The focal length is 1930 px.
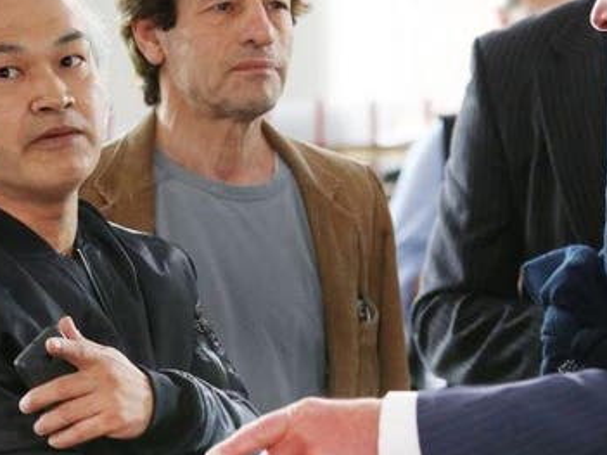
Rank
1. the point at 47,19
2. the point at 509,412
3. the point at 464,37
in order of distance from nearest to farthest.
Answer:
the point at 509,412 → the point at 47,19 → the point at 464,37

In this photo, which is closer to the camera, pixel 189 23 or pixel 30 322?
pixel 30 322

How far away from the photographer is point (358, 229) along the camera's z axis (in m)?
3.44

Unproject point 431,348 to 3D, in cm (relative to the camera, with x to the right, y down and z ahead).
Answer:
(22, 21, 331)

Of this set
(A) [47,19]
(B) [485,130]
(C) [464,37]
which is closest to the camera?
(A) [47,19]

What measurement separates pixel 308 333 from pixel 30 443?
1.01 metres

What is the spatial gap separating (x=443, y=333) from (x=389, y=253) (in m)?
0.30

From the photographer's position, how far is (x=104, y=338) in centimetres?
249

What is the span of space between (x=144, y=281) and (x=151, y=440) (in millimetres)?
280

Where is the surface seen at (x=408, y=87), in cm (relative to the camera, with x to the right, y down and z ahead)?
(39, -52, 721)

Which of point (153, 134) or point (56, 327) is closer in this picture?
point (56, 327)

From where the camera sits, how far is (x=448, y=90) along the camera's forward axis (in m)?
7.27

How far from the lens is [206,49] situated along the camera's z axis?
3489 millimetres

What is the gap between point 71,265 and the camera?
2524 millimetres

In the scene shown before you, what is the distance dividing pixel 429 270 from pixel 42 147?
1.01 m

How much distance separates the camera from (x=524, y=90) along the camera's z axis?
10.7 feet

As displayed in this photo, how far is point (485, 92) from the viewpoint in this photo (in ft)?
10.8

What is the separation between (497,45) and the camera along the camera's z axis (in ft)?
10.9

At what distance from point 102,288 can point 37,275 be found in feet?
0.41

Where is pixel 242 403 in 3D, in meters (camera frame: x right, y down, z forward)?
(-0.08, 0.24, 2.62)

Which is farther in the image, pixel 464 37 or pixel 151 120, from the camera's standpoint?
pixel 464 37

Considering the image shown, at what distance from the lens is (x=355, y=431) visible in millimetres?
2121

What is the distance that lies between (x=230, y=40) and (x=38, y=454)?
4.23 feet
